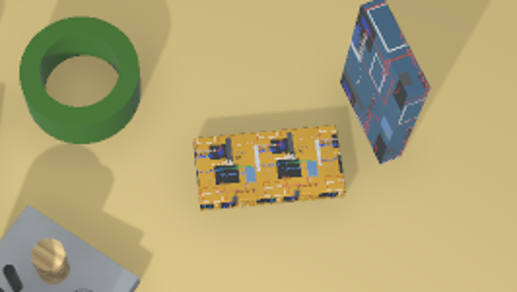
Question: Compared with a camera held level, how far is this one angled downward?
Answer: 69 degrees.

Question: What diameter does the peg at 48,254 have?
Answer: 3.0 cm.

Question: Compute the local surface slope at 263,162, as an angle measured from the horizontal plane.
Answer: 0 degrees.

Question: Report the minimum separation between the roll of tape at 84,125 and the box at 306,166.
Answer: 6.7 cm.

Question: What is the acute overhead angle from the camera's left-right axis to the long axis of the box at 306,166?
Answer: 7 degrees.

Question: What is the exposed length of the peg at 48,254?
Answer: 4.7 cm.

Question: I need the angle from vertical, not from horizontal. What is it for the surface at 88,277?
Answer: 90 degrees.

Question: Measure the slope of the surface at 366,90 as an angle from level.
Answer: 90 degrees.

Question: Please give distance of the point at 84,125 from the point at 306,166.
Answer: 21.3 cm.

